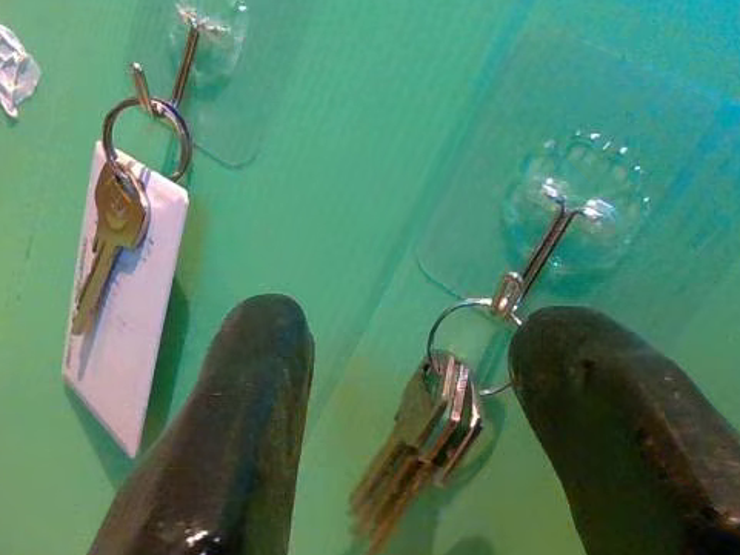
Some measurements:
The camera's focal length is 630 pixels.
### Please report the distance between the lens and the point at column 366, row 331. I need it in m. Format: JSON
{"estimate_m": 0.146}

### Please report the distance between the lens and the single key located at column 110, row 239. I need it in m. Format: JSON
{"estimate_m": 0.175}

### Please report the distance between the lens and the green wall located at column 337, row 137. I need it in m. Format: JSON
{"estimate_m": 0.144}

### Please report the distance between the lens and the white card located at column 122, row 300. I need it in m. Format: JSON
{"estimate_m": 0.177}

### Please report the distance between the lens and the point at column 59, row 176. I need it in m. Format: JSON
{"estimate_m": 0.204}

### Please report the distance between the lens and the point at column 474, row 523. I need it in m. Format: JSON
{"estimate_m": 0.135}

